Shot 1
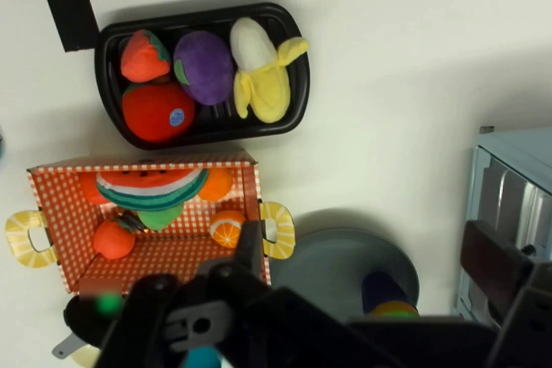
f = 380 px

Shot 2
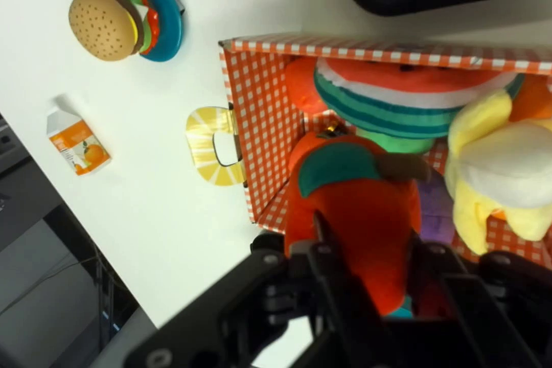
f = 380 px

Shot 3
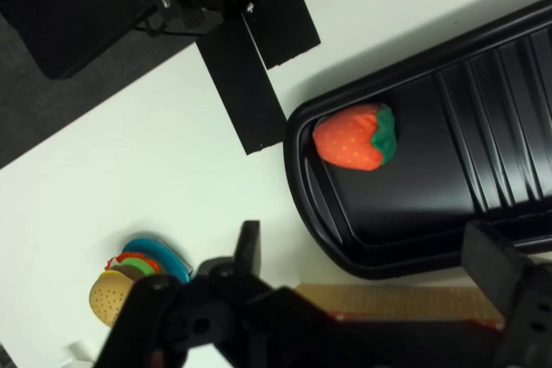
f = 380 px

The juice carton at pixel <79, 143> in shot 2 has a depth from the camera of 56 cm.
